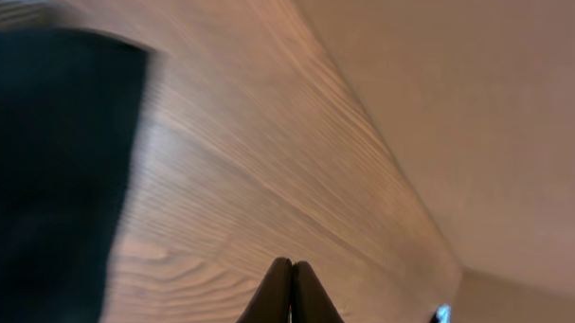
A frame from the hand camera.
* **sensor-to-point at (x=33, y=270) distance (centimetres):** 19.1
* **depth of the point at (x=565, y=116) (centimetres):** 27.6
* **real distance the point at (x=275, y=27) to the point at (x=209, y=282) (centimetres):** 25.0
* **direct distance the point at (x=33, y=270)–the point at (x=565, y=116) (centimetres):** 43.5
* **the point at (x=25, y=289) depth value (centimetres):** 19.0
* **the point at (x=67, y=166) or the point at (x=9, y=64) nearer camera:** point at (x=9, y=64)
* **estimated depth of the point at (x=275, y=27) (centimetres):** 29.4
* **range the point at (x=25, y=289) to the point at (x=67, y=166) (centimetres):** 7.9
